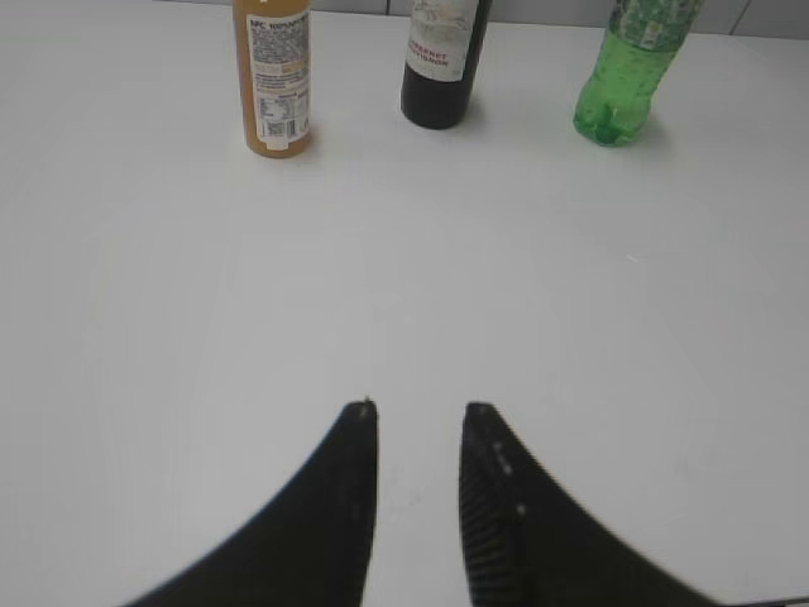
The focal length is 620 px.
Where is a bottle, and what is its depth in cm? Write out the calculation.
Location: (647, 30)
Opposite edges: (602, 48), (661, 77)
Size in pixels = √((661 − 602)² + (77 − 48)²) = 66 px
True size ≈ 5.2 cm
Depth = focal length × true size ÷ size in pixels = 620 × 5.2 ÷ 66 = 48.8 cm
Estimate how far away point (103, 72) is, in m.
0.518
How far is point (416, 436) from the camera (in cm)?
34.4
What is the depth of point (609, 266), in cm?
44.7
